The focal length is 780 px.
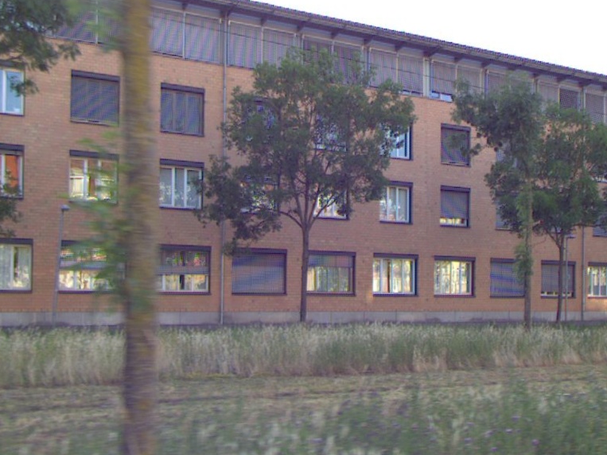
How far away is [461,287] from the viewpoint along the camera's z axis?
135 feet

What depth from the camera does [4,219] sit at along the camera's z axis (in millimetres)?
30682

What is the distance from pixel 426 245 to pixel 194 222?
41.8ft

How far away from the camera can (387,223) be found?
39248 millimetres

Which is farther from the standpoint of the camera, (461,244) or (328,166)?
(461,244)

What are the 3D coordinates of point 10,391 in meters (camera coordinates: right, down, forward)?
(-3.52, 1.91, 9.40)

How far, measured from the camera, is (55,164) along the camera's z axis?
31.7m

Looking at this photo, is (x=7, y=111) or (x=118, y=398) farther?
(x=7, y=111)

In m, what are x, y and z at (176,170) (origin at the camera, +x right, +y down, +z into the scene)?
(-5.60, -2.39, 34.84)

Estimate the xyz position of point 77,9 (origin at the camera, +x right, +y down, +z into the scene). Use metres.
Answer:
(-0.89, -0.82, 3.17)

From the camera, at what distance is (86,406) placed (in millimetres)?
7982

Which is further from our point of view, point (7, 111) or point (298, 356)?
point (7, 111)

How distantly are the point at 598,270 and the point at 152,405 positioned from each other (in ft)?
143

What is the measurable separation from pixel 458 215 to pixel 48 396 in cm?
3491

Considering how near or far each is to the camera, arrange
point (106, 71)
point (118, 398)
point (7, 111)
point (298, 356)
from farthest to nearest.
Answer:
1. point (7, 111)
2. point (298, 356)
3. point (118, 398)
4. point (106, 71)

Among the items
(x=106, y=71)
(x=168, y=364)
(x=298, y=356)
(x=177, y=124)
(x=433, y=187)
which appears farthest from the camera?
(x=433, y=187)

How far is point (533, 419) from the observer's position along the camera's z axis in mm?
5396

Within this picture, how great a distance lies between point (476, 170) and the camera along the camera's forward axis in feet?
138

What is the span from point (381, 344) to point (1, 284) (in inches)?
823

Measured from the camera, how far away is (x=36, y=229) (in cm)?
3124

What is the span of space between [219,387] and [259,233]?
30.6 metres

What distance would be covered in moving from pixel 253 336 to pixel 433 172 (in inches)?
1151

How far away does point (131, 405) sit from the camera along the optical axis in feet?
27.1
